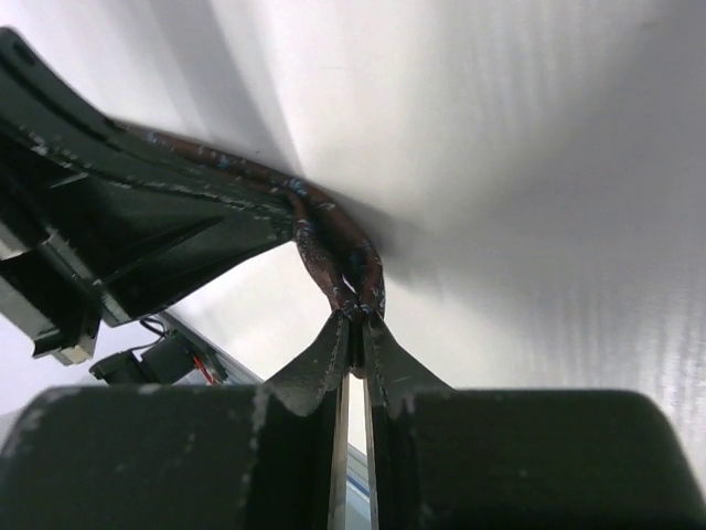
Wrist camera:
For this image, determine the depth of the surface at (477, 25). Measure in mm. 111 millimetres.
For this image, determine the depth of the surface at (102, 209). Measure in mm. 160 millimetres.
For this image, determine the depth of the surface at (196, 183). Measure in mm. 172 millimetres.
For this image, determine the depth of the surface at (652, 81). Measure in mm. 91 millimetres.
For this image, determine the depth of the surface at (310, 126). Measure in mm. 183 millimetres.
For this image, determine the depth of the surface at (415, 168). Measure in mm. 153 millimetres.
